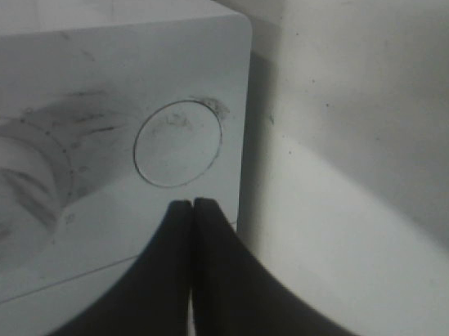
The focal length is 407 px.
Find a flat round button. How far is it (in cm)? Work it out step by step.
Location: (178, 144)
Edge pixels: (140, 174), (216, 113)
Size in the image = √((216 − 140)² + (174 − 113)²) = 97 px
Physical size ≈ 3.6 cm
Distance = focal length × physical size ÷ size in the image = 407 × 3.6 ÷ 97 = 15.1 cm
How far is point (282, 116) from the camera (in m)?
0.167
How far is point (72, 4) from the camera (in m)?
0.144
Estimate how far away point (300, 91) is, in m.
0.155
